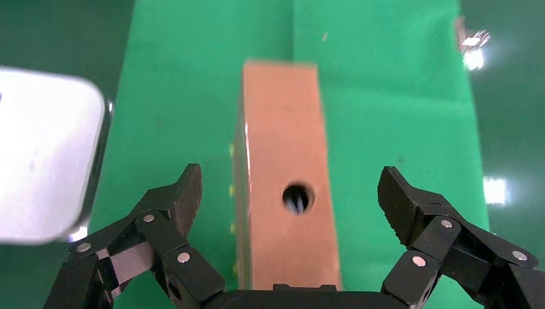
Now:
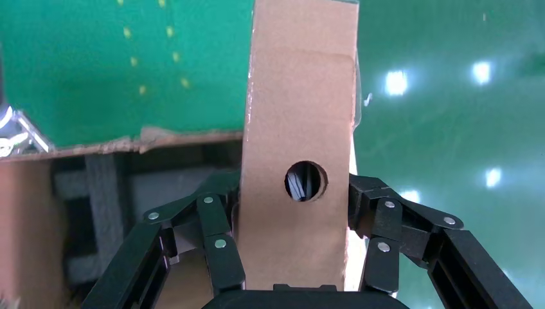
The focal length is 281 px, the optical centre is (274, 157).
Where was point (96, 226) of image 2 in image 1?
out of view
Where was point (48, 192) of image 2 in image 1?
out of view
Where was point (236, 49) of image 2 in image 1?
[365, 220]
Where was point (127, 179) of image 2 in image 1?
out of view
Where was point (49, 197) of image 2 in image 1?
out of view
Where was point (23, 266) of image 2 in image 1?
out of view
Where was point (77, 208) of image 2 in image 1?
out of view
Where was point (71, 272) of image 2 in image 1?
out of view
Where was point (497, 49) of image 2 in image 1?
out of view
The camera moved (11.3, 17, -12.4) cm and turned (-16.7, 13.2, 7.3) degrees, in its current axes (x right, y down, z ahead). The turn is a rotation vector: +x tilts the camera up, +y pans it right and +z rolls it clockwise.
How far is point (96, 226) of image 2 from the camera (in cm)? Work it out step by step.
Match in image 1: out of view, so can't triangulate
Depth ≈ 43.4 cm
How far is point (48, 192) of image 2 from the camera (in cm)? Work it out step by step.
Match in image 1: out of view, so can't triangulate
Depth ≈ 40.8 cm
